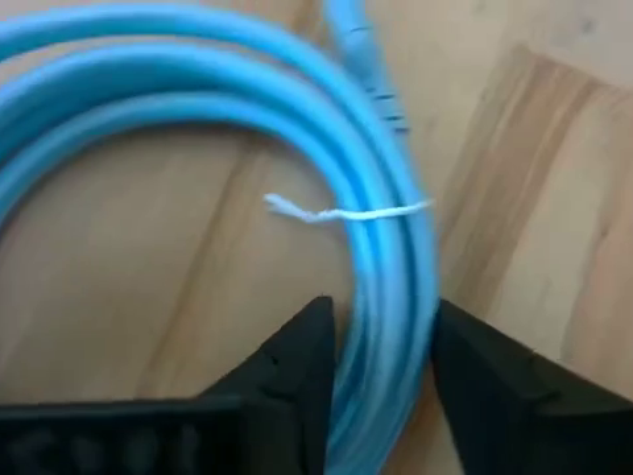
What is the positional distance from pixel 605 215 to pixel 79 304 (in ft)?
0.43

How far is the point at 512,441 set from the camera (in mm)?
60

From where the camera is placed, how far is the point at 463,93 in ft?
0.36

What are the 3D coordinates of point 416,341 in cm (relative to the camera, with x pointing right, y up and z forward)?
(2.1, -2.2, 9.0)

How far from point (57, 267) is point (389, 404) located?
0.260 feet

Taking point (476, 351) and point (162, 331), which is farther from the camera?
point (162, 331)

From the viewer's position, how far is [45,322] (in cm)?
9.9

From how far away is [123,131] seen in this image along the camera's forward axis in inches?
3.94

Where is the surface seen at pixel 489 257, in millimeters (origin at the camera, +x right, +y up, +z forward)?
(44, -5, 105)

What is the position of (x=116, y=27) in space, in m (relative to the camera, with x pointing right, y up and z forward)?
(-0.043, 0.045, 0.095)

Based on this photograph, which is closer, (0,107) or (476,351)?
(476,351)

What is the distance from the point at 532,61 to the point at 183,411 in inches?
4.72

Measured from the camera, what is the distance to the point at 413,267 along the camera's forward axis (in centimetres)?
9.2

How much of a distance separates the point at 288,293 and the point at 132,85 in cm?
5.8

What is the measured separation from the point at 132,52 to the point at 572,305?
11.9 centimetres

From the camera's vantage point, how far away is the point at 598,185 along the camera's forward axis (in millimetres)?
108

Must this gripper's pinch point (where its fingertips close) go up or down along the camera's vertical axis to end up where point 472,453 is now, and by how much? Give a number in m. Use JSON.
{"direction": "down", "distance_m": 0.020}

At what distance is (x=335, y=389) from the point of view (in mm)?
93

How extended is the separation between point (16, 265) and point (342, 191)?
0.243ft

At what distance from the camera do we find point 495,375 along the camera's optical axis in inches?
2.56

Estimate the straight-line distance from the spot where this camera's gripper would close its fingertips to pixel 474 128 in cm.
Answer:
5.4

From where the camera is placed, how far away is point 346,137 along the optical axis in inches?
3.58

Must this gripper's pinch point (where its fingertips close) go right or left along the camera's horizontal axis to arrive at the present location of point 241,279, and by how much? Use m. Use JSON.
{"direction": "left", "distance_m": 0.035}

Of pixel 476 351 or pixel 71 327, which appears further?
pixel 71 327

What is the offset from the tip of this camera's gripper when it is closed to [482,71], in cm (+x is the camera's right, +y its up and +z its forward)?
(2.6, 6.4, 0.2)
